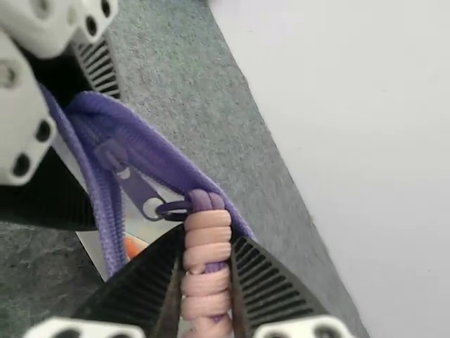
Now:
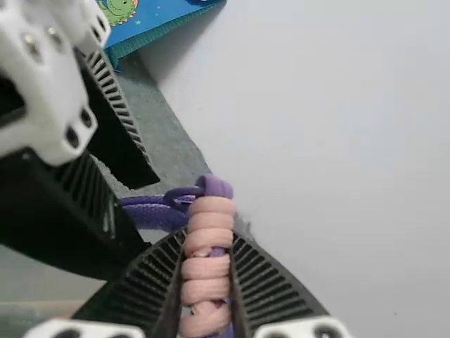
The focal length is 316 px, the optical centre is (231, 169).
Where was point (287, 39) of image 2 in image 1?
out of view
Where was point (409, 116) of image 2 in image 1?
out of view
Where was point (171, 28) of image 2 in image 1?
out of view
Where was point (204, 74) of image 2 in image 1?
out of view
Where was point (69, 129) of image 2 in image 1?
on the gripper
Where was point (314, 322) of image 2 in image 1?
on the gripper
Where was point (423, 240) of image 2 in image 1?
out of view
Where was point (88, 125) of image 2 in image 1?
on the gripper
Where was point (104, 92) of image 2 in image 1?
on the gripper
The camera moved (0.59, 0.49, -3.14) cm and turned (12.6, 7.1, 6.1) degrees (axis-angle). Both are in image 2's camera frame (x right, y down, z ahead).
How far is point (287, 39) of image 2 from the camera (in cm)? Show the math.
In image 1: out of view, so can't triangulate
Depth by eye ≈ 51.4 cm
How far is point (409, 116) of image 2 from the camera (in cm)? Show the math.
In image 1: out of view, so can't triangulate
Depth by eye ≈ 43.8 cm
